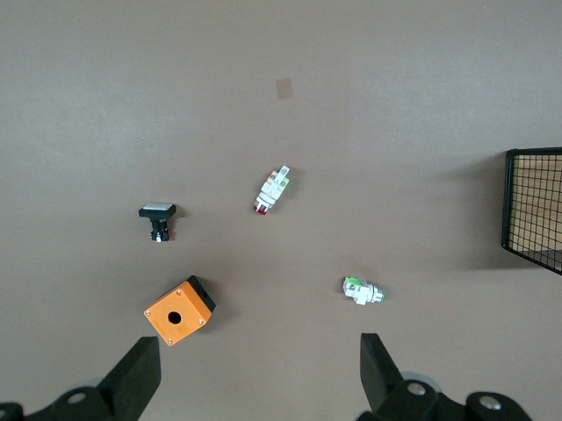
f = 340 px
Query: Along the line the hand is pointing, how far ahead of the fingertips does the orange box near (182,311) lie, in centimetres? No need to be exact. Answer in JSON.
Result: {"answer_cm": 36}
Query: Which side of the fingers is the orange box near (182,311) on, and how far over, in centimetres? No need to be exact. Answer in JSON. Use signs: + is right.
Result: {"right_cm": -15}
